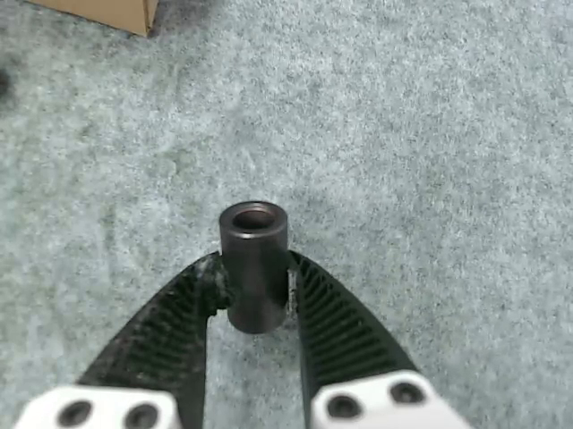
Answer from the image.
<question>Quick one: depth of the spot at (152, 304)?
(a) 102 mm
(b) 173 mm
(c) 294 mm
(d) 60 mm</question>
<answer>(a)</answer>
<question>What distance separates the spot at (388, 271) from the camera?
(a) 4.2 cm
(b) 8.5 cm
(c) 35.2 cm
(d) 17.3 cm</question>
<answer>(d)</answer>
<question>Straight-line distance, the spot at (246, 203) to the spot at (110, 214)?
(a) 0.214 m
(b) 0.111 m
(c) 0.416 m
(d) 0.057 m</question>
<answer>(d)</answer>
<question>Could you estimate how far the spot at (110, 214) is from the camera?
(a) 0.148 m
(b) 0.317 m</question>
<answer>(a)</answer>
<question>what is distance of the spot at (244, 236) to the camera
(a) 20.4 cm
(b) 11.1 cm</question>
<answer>(b)</answer>
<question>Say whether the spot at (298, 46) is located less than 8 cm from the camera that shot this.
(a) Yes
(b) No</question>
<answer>(b)</answer>
